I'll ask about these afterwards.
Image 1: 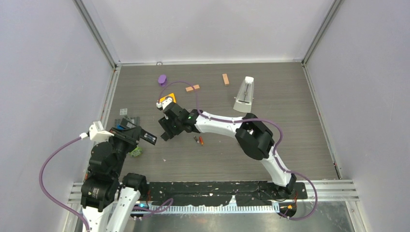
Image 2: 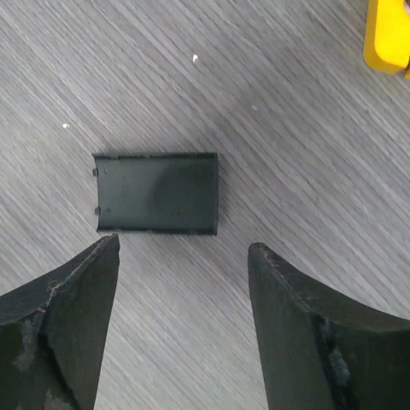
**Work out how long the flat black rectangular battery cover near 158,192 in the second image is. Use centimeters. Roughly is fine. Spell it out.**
six centimetres

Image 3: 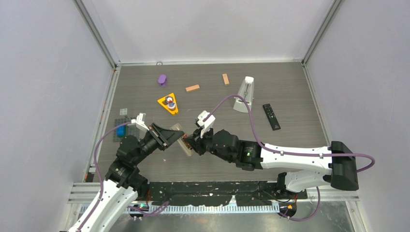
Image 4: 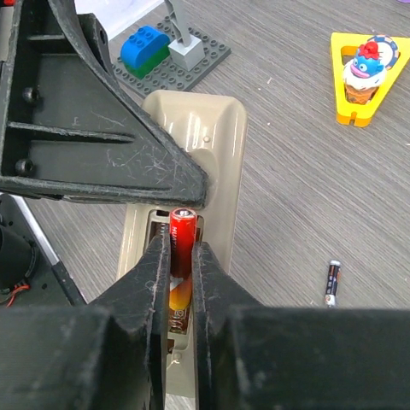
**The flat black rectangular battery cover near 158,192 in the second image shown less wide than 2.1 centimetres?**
no

